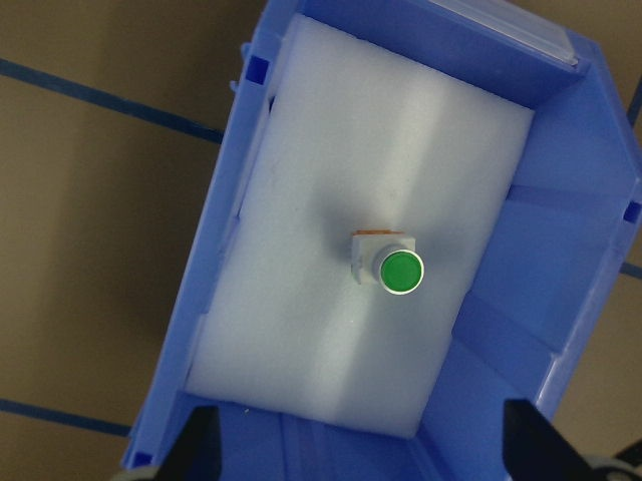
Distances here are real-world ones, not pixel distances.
Going straight from the point at <151, 55> to the point at <448, 418> covers 37.4 cm.
Between the point at <589, 19> and the point at <533, 360>, the greater distance from the camera belongs to the point at <589, 19>.
The camera is separated from the small green-capped push button at pixel <393, 266> by 33.0 cm.
